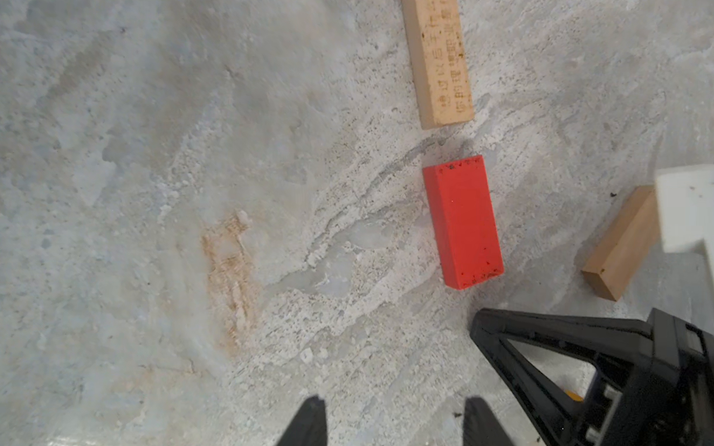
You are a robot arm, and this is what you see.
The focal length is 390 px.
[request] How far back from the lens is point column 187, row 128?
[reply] 16.7 centimetres.
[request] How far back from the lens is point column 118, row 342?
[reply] 16.5 centimetres.
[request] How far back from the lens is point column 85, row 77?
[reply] 15.6 centimetres.
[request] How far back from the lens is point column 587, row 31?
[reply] 22.8 centimetres.
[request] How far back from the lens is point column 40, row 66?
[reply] 15.2 centimetres.
